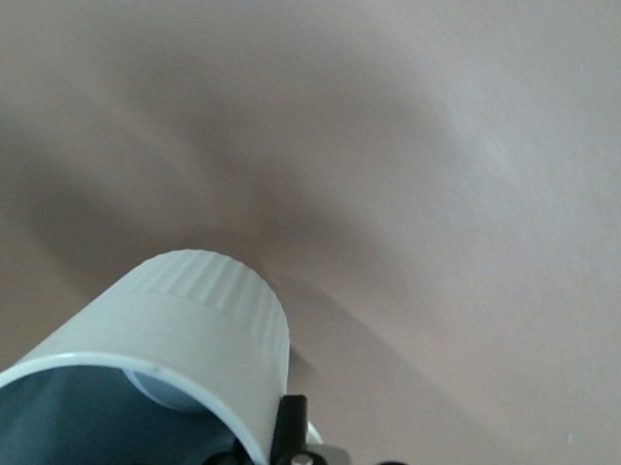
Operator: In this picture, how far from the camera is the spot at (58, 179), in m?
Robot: 0.254
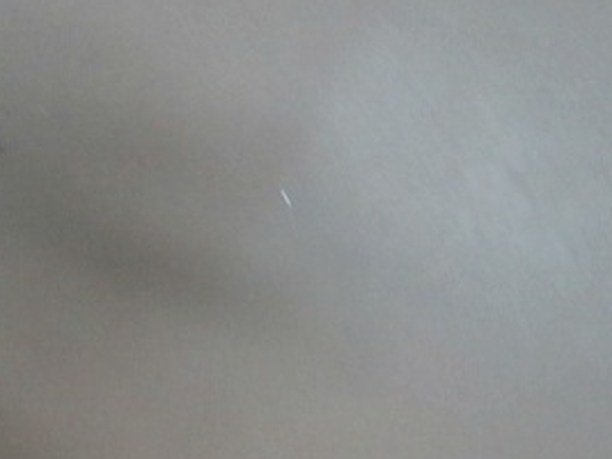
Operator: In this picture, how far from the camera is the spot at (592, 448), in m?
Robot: 0.450
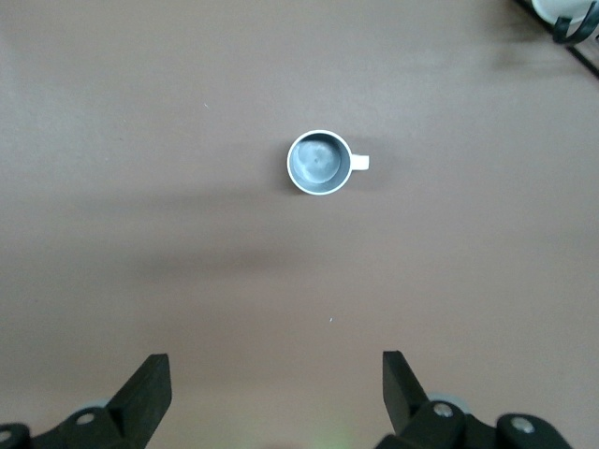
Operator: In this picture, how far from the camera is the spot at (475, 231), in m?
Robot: 0.576
